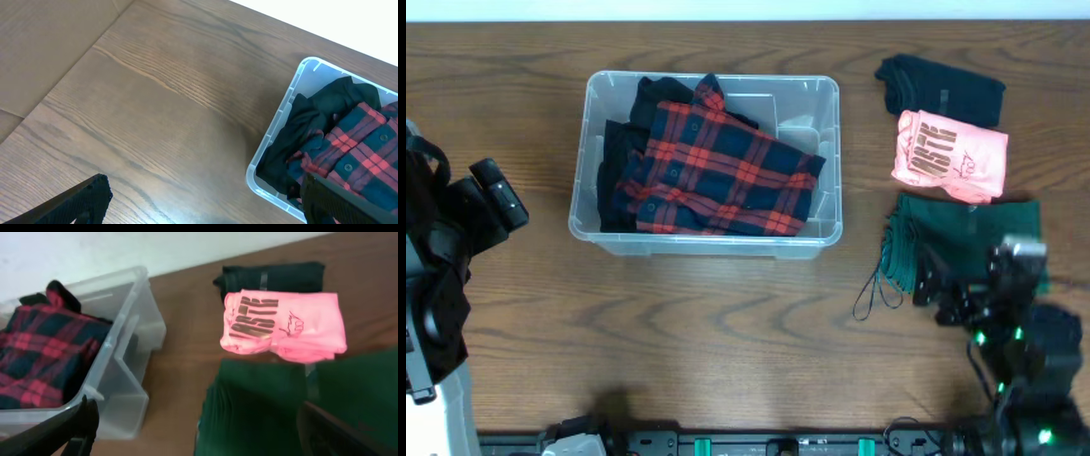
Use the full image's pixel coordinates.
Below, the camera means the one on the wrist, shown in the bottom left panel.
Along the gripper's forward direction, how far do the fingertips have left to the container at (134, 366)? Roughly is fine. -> Around 23 cm forward.
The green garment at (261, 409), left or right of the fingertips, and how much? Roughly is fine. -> From here, 7 cm to the right.
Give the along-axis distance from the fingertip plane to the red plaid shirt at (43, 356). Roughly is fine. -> 19 cm.
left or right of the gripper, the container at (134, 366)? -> Left.
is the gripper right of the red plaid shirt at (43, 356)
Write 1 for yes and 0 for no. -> 1
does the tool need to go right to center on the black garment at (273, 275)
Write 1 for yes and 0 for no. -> 1
